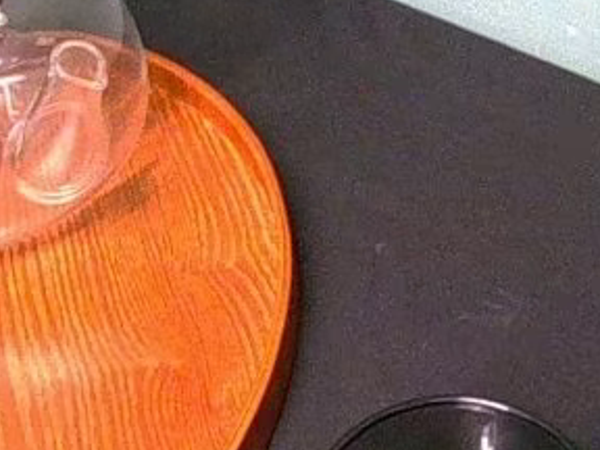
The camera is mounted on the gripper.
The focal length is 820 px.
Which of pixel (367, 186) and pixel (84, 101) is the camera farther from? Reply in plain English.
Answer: When pixel (367, 186) and pixel (84, 101) are compared by camera distance, the farther is pixel (367, 186).
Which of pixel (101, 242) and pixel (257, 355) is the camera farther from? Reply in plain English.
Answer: When pixel (101, 242) and pixel (257, 355) are compared by camera distance, the farther is pixel (101, 242).
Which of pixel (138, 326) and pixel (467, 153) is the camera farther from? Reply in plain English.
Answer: When pixel (138, 326) and pixel (467, 153) are compared by camera distance, the farther is pixel (467, 153).
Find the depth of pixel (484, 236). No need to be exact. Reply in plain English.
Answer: The z-distance from the camera to pixel (484, 236) is 293 mm.
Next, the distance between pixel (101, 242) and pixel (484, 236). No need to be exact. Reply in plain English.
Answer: As the crow flies, pixel (101, 242) to pixel (484, 236) is 139 mm.
